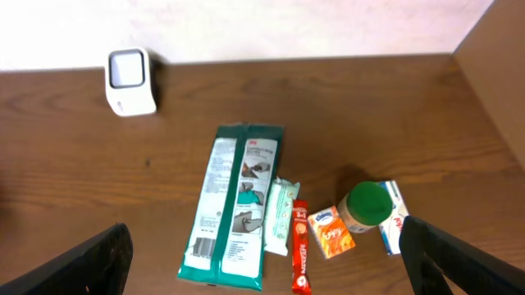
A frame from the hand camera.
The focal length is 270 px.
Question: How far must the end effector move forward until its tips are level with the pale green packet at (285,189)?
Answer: 33.2 cm.

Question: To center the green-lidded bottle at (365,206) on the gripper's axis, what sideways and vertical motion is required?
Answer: Right 16.0 cm and down 18.1 cm.

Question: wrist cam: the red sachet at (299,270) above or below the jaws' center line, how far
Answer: Down 28.4 cm.

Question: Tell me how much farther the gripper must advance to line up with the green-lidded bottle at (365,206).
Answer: 26.1 cm.

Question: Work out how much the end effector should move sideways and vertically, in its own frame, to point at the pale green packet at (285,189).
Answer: Right 4.3 cm and down 19.9 cm.

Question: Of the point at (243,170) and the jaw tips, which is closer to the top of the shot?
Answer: The point at (243,170).

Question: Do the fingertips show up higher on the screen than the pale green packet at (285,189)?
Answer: No.

